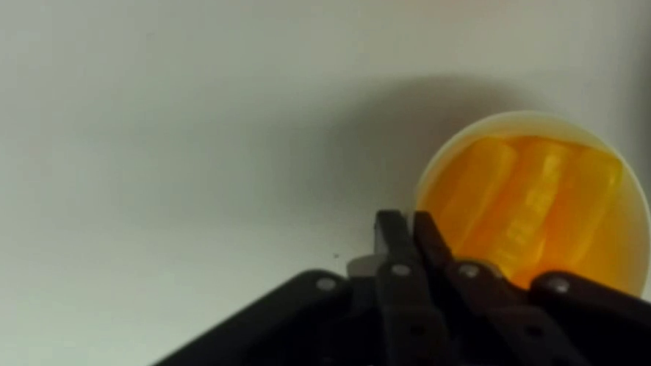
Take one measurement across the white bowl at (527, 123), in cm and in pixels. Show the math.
Real size ≈ 7.2 cm
Opposite edges: (416, 191), (648, 208)
Apparent size = √((648 - 416)² + (208 - 191)²) = 233 px
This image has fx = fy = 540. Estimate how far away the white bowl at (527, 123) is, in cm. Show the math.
Depth = focal length × real size / apparent size = 540 × 7.2 / 233 = 16.7 cm
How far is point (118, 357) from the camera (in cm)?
21.3
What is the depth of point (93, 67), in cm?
20.0
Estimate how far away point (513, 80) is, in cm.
19.3
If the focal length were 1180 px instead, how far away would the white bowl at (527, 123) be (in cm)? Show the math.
Depth = focal length × real size / apparent size = 1180 × 7.2 / 233 = 36.5 cm
